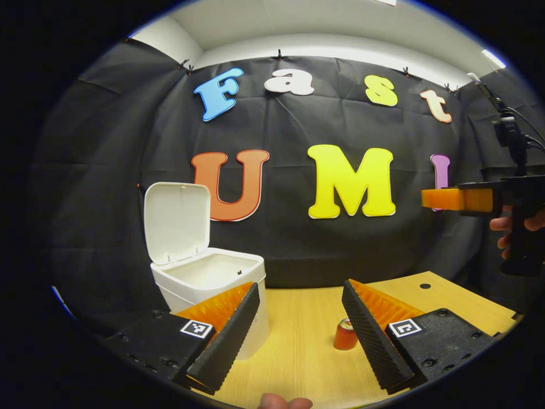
Weighing point column 234, row 303 against point column 365, row 116 for camera distance, the nearer is point column 234, row 303.
Weighing point column 351, row 289 against point column 369, row 271 for camera distance, the nearer is point column 351, row 289.
The depth of point column 265, row 256 is 64.0 cm.
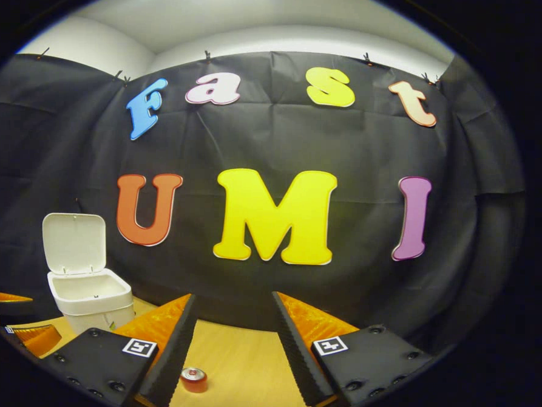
Weighing point column 120, row 178 against point column 87, row 290 for camera distance, the nearer is point column 87, row 290.
The depth of point column 348, row 113 is 60.0 cm.
